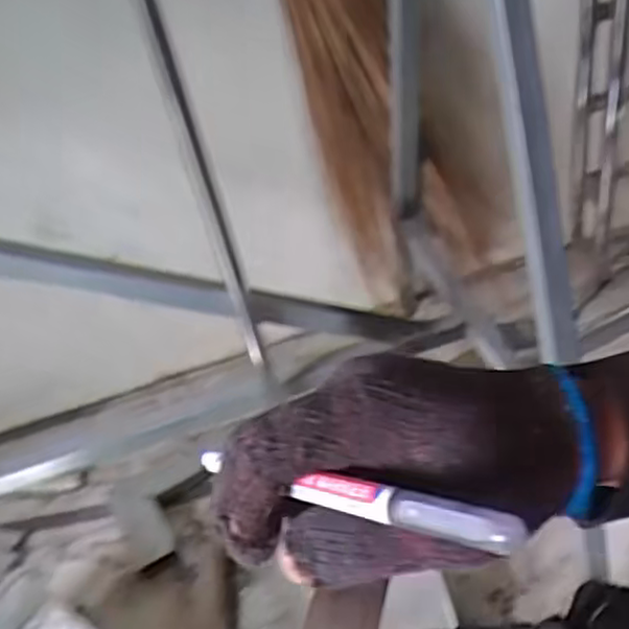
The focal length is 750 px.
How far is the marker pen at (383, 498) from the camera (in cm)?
25.2
